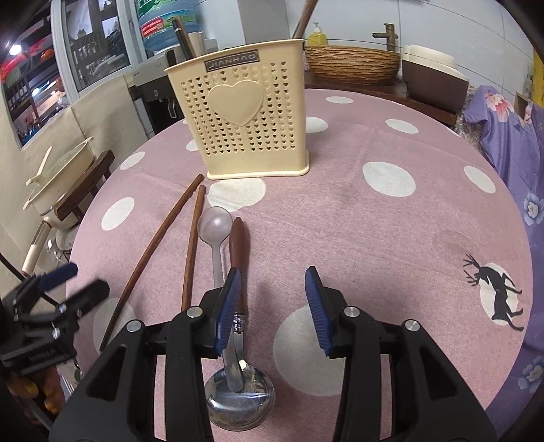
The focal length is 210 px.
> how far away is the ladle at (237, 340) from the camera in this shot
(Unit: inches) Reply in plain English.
The ladle at (237, 340) has a depth from the camera of 5.0 in.
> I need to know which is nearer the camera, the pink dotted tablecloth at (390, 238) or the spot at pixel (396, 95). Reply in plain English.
Of the two, the pink dotted tablecloth at (390, 238) and the spot at pixel (396, 95), the one nearest the camera is the pink dotted tablecloth at (390, 238).
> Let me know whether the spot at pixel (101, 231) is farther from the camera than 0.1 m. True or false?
True.
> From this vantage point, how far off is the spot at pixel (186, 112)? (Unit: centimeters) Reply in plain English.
The distance from the camera to the spot at pixel (186, 112) is 19.2 cm.
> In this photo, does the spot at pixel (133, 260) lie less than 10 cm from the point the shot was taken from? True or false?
False.
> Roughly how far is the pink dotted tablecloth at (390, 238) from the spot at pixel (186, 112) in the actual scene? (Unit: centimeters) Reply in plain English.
distance from the pink dotted tablecloth at (390, 238) to the spot at pixel (186, 112) is roughly 24.2 cm
